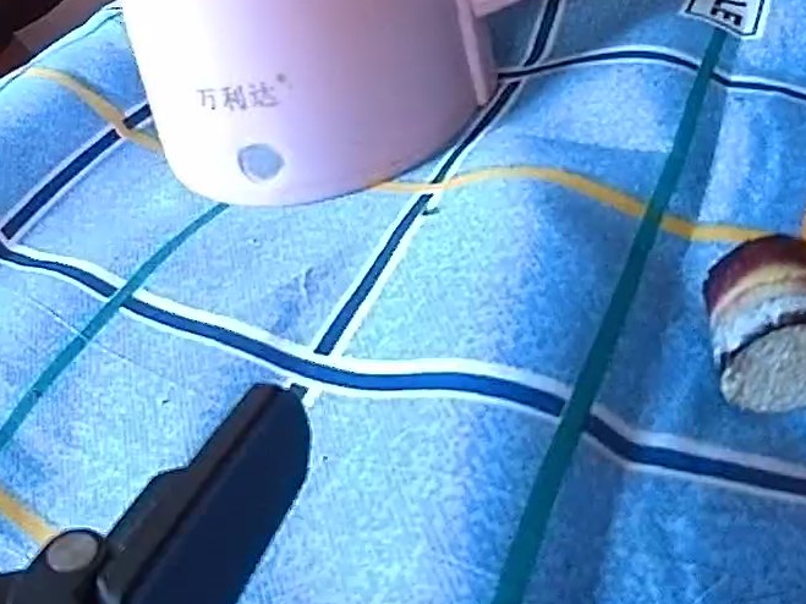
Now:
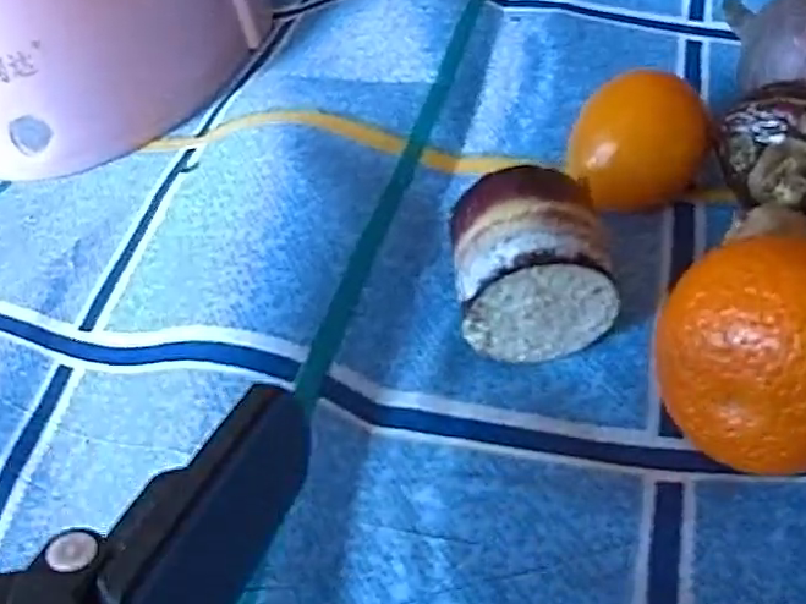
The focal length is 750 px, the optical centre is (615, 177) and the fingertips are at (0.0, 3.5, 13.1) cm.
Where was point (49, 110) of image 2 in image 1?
[284, 141]
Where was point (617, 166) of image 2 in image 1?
out of view
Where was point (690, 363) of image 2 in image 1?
out of view
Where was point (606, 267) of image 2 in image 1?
out of view
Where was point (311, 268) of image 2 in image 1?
[571, 314]
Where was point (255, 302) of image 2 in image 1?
[518, 342]
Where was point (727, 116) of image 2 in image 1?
out of view
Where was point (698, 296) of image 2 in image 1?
out of view
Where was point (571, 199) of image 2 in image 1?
out of view
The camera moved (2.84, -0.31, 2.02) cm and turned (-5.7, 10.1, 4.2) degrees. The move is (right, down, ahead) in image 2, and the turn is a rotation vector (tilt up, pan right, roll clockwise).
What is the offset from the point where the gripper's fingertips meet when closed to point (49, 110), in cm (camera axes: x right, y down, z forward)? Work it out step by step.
Match in image 1: (284, 141)
Lens distortion: too large to triangulate
Estimated depth: about 18.3 cm
Right of the camera: about -17.5 cm
Down from the camera: about -2.1 cm
Offset = (right, down, depth) - fingertips = (-17.5, -2.1, 18.3) - (0.0, 3.5, 13.1) = (-17.5, -5.6, 5.2) cm
Between the fingers? no
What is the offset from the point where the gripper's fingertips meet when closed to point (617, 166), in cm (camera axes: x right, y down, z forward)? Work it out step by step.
Match in image 1: out of view, so can't triangulate
Estimated depth: about 18.3 cm
Right of the camera = (x - centre x) * depth / focal length = (617 - 615) * 18.3 / 750 = 0.0 cm
Down from the camera = (y - centre y) * depth / focal length = (166 - 177) * 18.3 / 750 = -0.3 cm
Offset = (right, down, depth) - fingertips = (0.0, -0.3, 18.3) - (0.0, 3.5, 13.1) = (0.0, -3.8, 5.2) cm
Between the fingers? no
